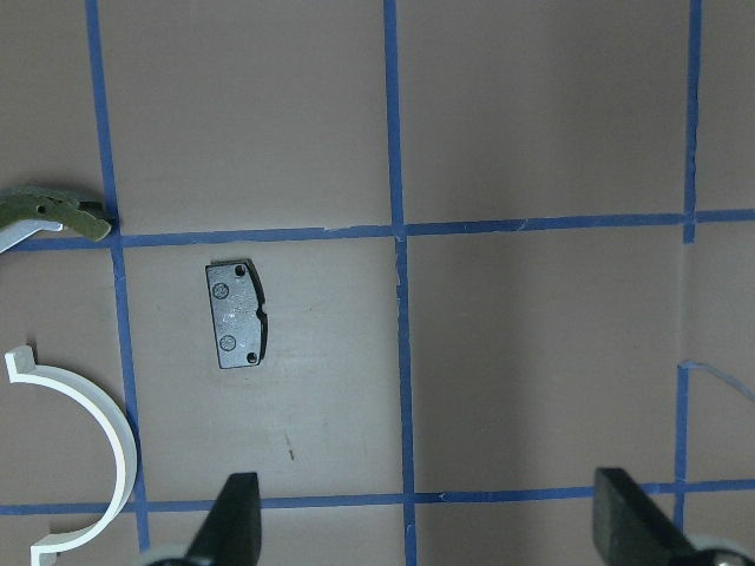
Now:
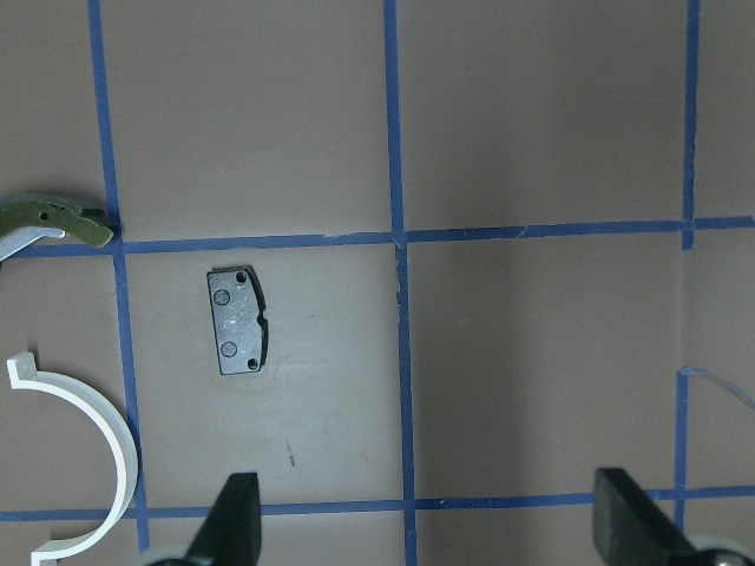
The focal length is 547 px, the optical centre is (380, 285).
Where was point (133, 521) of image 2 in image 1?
[133, 515]
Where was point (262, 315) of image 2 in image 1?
[261, 308]
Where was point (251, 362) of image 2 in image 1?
[251, 356]
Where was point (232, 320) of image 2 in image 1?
[231, 313]
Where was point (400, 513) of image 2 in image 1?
[400, 507]
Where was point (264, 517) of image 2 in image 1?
[264, 511]
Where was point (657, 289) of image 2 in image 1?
[658, 282]
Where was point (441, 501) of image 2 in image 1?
[441, 495]
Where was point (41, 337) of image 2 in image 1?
[40, 331]
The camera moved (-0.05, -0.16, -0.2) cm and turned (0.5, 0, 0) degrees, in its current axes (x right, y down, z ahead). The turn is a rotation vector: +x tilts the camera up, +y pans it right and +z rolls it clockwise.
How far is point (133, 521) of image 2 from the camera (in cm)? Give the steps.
Match in image 1: (133, 515)
Lens distortion: small
With the camera's turn undone = (133, 515) rotated by (-0.5, 0, 0) degrees = (132, 521)
Disparity in x = 132 − 133 = -1 px, too small to triangulate
Depth ≈ 49.3 cm
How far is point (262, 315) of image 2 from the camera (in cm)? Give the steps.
Match in image 1: (261, 308)
Lens distortion: small
With the camera's turn undone = (261, 308) rotated by (-0.5, 0, 0) degrees = (261, 313)
Disparity in y = 313 − 315 = -2 px, too small to triangulate
Depth ≈ 46.8 cm
